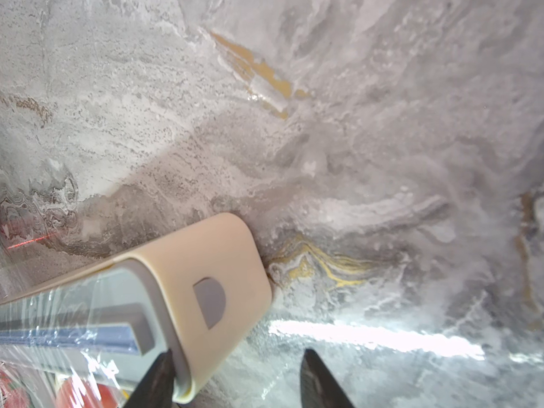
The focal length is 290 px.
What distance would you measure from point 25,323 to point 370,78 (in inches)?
8.99

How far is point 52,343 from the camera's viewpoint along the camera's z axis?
14.1 cm

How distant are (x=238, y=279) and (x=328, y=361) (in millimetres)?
56

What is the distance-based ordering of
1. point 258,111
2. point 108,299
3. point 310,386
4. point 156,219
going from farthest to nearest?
1. point 156,219
2. point 258,111
3. point 108,299
4. point 310,386

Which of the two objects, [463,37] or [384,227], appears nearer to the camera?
[463,37]

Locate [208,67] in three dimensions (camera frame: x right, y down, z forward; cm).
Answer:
(-3.0, -6.0, 13.4)

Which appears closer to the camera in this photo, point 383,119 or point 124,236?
point 383,119

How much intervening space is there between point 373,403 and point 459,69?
0.403ft

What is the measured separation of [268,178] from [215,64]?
5.6cm

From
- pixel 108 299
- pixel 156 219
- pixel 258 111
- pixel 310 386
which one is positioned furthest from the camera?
pixel 156 219

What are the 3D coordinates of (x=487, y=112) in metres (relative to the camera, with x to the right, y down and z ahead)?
(0.061, -0.025, 0.092)

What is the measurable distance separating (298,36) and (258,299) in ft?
0.34

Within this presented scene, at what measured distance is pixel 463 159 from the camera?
0.10 metres

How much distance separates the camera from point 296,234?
0.431ft

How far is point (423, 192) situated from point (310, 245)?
46mm

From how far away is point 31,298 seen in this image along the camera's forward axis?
15.8 centimetres

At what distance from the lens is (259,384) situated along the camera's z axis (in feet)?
0.54

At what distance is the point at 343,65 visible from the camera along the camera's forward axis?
10.7 centimetres

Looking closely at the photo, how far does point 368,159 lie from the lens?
0.11 m

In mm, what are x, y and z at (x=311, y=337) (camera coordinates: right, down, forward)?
(18, 58, 140)

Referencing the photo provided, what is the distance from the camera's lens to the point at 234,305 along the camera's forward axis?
117 millimetres

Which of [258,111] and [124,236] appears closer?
[258,111]

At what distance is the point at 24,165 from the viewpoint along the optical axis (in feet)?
0.86
